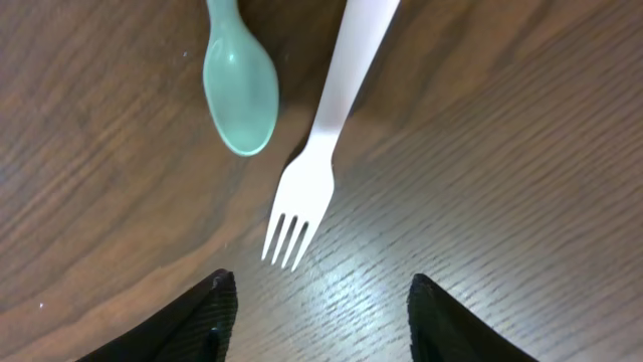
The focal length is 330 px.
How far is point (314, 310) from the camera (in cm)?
17.7
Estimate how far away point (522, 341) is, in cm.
16.9
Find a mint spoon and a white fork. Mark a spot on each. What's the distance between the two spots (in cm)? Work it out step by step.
Mint spoon: at (239, 85), depth ≈ 14.1 cm
White fork: at (320, 160), depth ≈ 15.5 cm
Gap across the image ≈ 4.7 cm
Depth gap = 15.5 - 14.1 = 1.4 cm
Straight-line distance = √(gap across the image² + depth gap²) = √(4.7² + 1.4²) = 4.9 cm
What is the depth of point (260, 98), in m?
0.14
